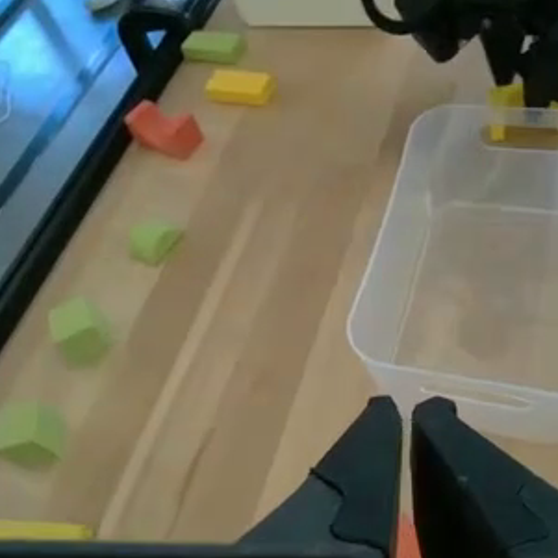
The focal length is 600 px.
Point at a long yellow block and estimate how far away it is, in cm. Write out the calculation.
Location: (236, 86)
Endpoints: (206, 88), (273, 88)
Apparent size = 273 - 206 = 67 px
True size ≈ 6.7 cm
Depth = focal length × true size / apparent size = 600 × 6.7 / 67 = 60.0 cm
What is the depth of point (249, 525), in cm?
34.8
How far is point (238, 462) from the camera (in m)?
0.37
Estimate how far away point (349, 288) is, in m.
0.43
